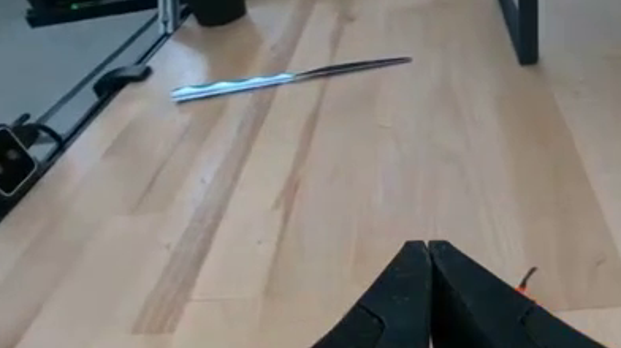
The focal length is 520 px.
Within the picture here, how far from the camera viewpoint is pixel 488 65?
0.43 m

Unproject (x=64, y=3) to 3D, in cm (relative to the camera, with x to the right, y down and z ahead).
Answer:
(-36.7, -25.7, 81.5)

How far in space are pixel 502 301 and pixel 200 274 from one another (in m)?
0.26

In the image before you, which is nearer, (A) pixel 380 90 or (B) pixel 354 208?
(B) pixel 354 208

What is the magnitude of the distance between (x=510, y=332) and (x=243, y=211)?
0.977ft

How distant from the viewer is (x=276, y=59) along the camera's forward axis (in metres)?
0.54

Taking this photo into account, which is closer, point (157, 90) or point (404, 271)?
point (404, 271)

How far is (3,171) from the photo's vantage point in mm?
419

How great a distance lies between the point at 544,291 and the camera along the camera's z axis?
0.24m

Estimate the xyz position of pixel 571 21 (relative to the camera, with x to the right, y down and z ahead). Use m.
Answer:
(0.247, -0.145, 0.457)

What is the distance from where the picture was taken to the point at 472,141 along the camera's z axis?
0.35m

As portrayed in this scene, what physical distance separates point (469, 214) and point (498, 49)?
21.7 centimetres

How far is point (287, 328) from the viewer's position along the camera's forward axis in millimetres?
265

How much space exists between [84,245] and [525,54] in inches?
14.36

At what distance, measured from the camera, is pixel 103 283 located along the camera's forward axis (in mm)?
328

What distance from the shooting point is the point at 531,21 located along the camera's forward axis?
0.39 meters

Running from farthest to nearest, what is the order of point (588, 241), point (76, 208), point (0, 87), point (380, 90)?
point (0, 87)
point (380, 90)
point (76, 208)
point (588, 241)

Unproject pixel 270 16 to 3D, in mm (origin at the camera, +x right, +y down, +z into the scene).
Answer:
(-48, -198, 651)

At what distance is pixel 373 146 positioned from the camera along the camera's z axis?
37.4 centimetres

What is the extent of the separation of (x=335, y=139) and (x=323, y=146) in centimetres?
1.1

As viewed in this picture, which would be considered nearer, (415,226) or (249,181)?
(415,226)

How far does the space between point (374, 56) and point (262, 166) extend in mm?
181

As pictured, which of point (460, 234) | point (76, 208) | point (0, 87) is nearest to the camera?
point (460, 234)
